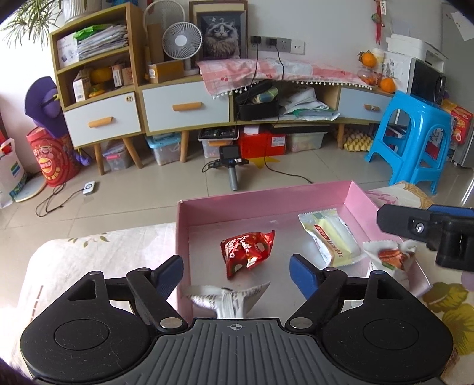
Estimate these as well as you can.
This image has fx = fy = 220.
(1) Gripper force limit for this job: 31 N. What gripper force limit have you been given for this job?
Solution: The gripper force limit for this job is 31 N.
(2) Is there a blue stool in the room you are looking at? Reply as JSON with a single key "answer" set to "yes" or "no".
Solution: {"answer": "yes"}
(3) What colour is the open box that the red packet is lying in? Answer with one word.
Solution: Pink
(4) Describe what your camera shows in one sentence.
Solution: Black gripper parts are in front of an open pink box holding a few packets on a table, with white-fronted drawers, shelves, a small fan and a blue stool in the background.
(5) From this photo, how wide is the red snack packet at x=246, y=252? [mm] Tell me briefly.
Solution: Roughly 35 millimetres.
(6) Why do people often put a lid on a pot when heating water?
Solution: A lid keeps the heat in, so the water boils sooner.
